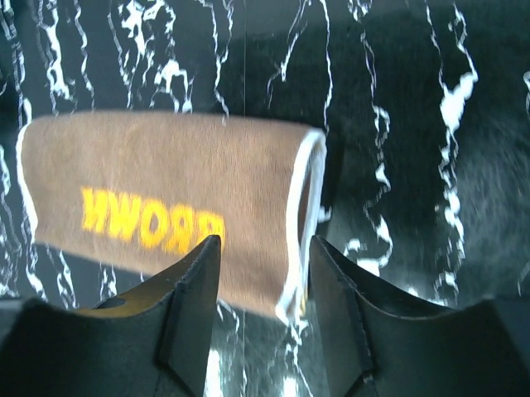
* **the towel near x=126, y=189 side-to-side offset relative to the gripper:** left 10.5 cm
